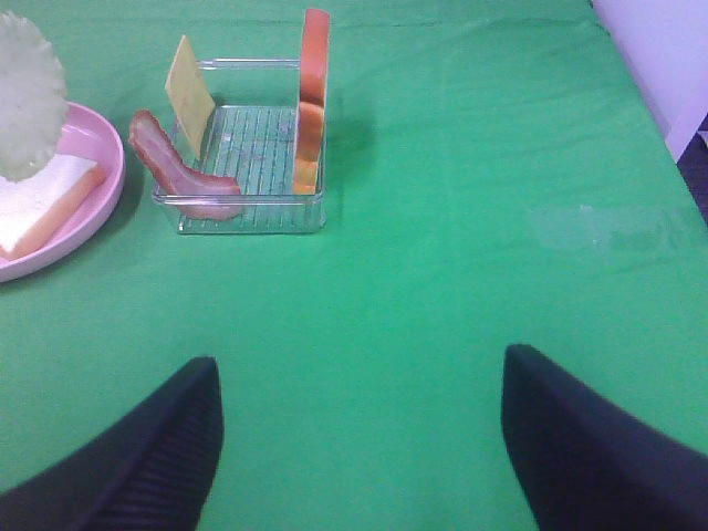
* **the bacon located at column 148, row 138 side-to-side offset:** left by 14.9 cm
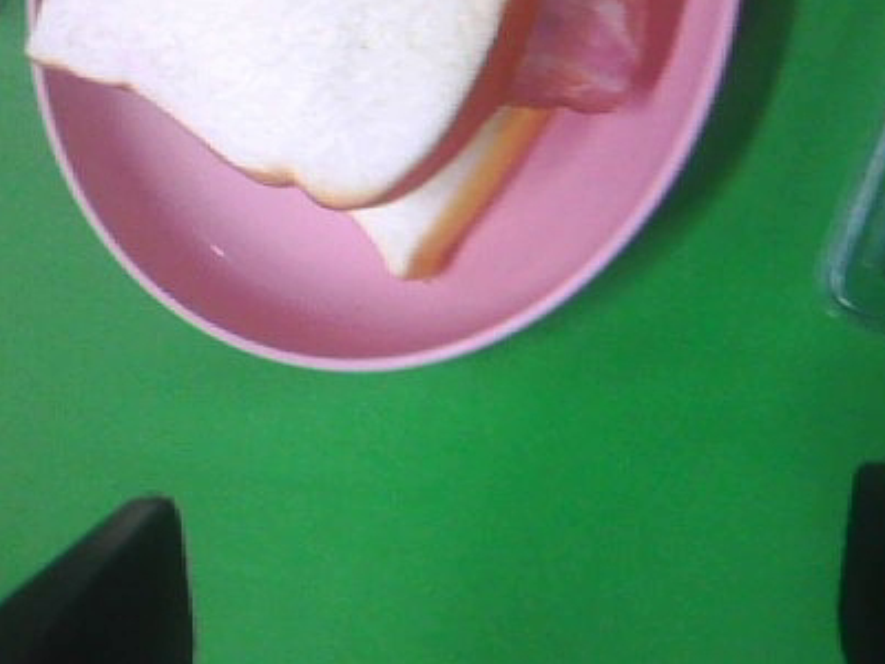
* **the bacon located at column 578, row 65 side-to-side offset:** right by 2.4 cm
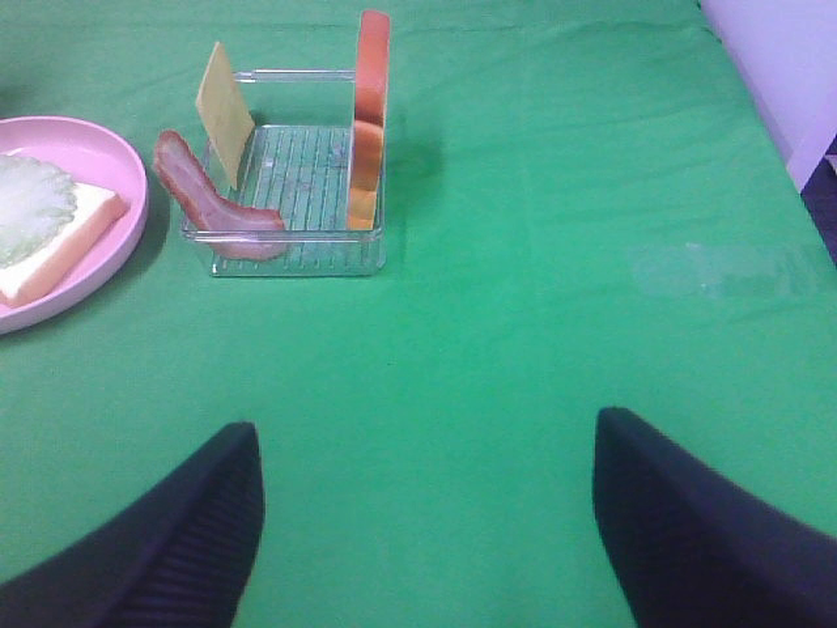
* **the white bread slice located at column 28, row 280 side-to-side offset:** left by 25.0 cm
